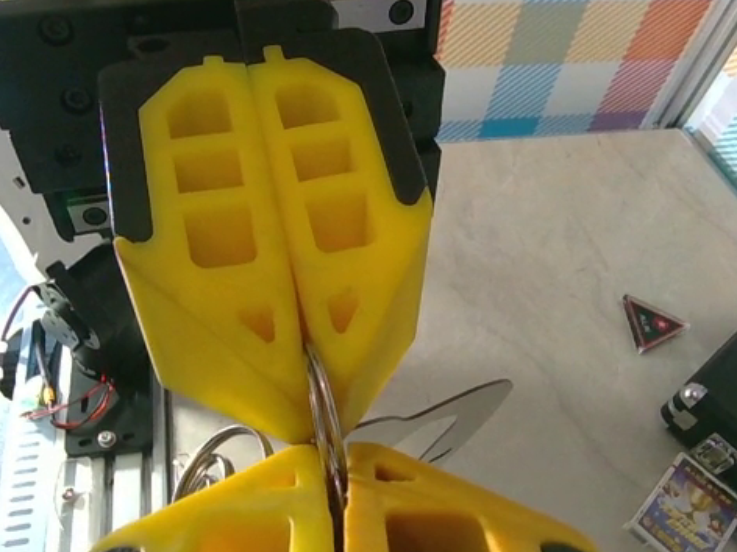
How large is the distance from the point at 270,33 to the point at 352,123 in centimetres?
2.7

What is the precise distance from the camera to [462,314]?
2.084ft

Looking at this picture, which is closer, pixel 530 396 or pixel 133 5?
pixel 133 5

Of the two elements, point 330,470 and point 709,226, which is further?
point 709,226

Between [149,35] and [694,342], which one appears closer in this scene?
[149,35]

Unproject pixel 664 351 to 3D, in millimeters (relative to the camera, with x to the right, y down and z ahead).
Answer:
(296, 75, 638)

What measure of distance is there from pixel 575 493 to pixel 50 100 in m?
0.527

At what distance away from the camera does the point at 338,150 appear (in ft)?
0.332

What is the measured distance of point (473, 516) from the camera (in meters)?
0.072

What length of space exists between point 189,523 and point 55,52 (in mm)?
93

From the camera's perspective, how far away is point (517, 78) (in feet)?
2.685

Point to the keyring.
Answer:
[323, 414]

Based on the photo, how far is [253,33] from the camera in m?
0.111

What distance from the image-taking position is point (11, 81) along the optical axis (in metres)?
0.114

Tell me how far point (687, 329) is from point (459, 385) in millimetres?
262

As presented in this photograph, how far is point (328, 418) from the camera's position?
0.276ft

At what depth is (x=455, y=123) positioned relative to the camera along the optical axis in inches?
33.70

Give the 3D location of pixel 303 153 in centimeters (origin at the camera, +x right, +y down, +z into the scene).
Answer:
(-1.1, -2.0, 10.0)
